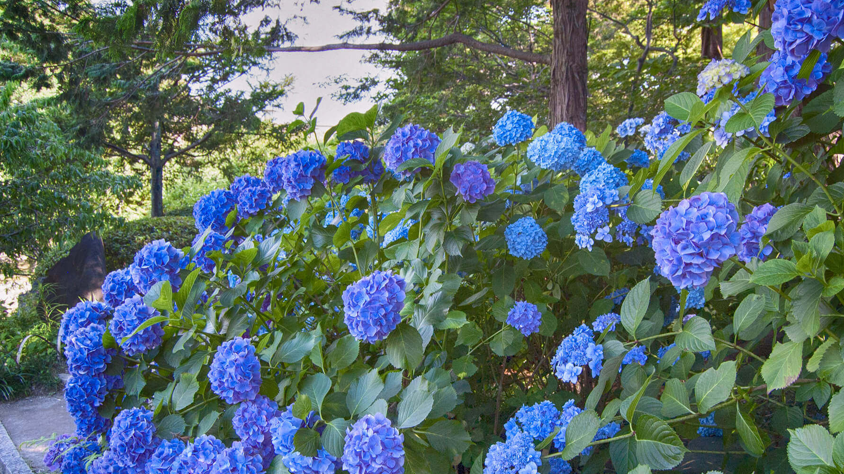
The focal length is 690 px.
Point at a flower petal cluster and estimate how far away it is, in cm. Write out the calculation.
Location: (695, 239)
Opposite edges: (667, 277), (725, 195)
Apparent span = sqrt((725 - 667)**2 + (277 - 195)**2) = 100 px
Actual span ~ 17.6 cm
Depth = focal length * actual span / apparent span = 690 * 17.6 / 100 = 121.4 cm
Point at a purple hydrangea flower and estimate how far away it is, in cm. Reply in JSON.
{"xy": [817, 16], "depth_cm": 120.5}
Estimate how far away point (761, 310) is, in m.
1.352
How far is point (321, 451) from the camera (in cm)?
140.2
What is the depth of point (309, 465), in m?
1.386
